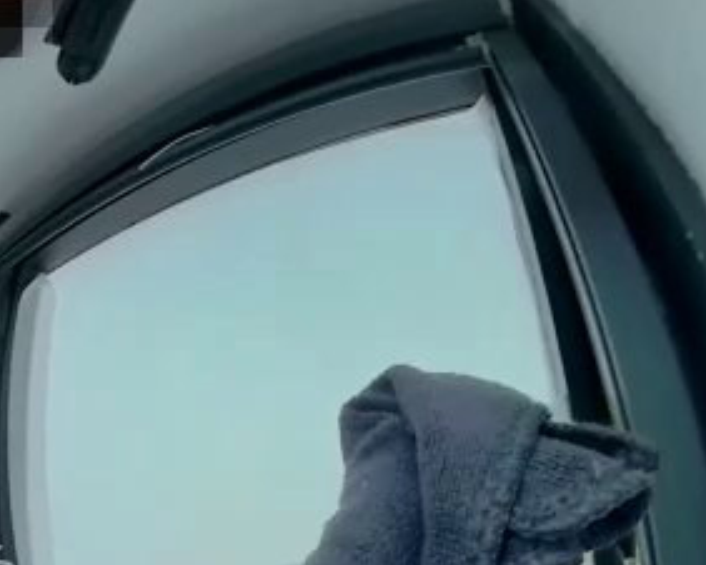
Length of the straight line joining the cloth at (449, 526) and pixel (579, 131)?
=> A straight line from the cloth at (449, 526) to pixel (579, 131) would be 10.2 inches long.
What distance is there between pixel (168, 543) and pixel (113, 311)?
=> Going straight from pixel (168, 543) to pixel (113, 311) covers 12.7 inches.
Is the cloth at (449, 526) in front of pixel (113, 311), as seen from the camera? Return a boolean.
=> true
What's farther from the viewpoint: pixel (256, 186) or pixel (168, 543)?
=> Between pixel (256, 186) and pixel (168, 543), the object deeper in the scene is pixel (256, 186).
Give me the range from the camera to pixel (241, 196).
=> From the look of it, pixel (241, 196) is 19.9 inches from the camera.
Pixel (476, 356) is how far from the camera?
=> Looking through the camera, pixel (476, 356) is about 12.5 inches away.
